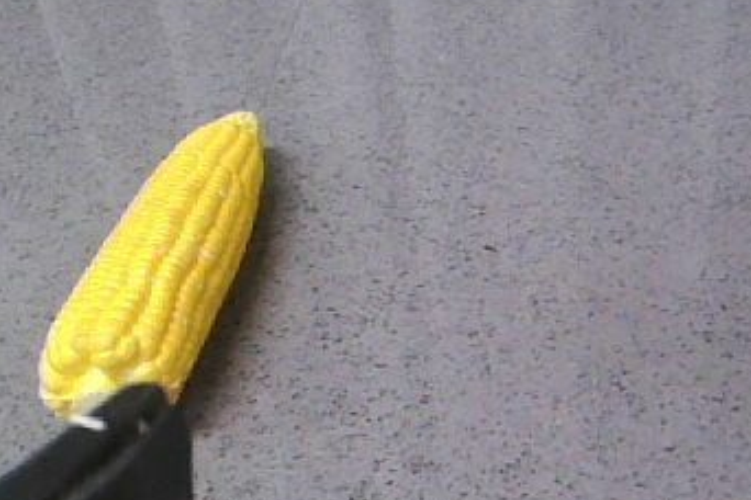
**Question:** How far do I need to slide sideways to line up with the corn (cm)? Count right as positive.
**Answer:** -12.9

**Question:** Estimate depth: the corn. I need it in cm.
**Answer:** 35.9

